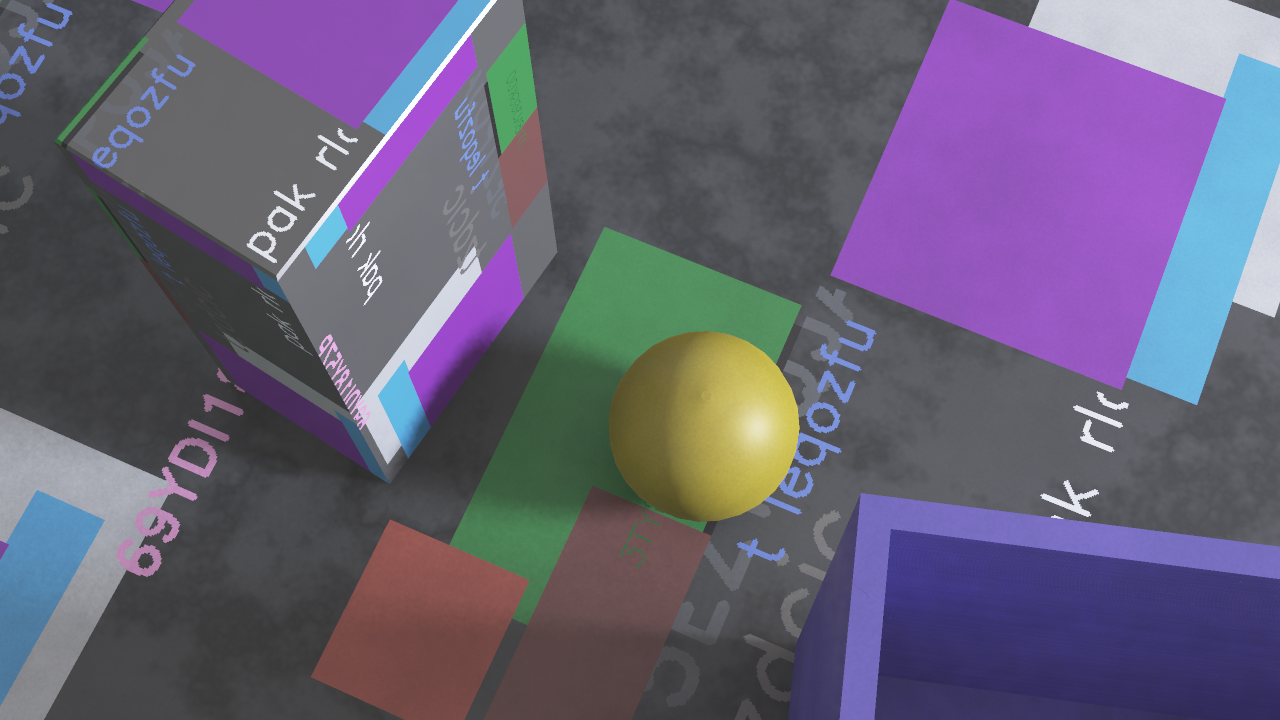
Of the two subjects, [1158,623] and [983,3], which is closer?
[1158,623]

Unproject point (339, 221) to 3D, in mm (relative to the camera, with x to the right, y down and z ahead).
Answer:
(-68, -31, 378)

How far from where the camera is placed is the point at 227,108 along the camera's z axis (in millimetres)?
380

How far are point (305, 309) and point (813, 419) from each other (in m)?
0.195

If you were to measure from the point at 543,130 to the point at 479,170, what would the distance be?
12.5cm

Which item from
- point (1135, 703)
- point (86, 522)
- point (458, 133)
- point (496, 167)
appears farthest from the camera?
point (86, 522)

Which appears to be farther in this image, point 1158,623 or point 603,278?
point 603,278

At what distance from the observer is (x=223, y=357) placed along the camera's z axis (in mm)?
499

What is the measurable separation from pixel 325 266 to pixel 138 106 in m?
0.056

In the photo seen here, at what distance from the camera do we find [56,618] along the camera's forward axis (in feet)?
1.664

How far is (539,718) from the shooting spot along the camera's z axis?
0.496 metres

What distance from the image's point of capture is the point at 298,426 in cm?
52.8

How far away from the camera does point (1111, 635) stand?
404 mm

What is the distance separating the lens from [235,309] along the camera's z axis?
1.388 ft

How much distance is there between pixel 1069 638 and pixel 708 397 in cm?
11.9

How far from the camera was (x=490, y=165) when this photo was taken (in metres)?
0.446

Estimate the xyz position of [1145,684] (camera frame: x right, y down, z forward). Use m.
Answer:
(0.138, 0.089, 0.454)
